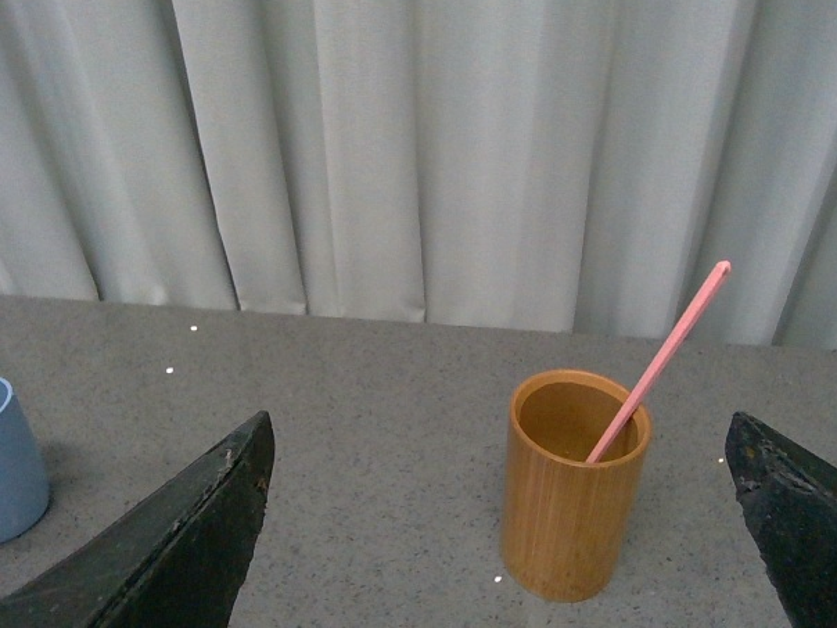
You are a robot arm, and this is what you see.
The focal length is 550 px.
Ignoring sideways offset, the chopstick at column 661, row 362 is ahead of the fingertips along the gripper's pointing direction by 179 millimeters.
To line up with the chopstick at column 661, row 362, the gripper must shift right.
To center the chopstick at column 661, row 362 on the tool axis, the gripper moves 115 millimeters right and 117 millimeters down.
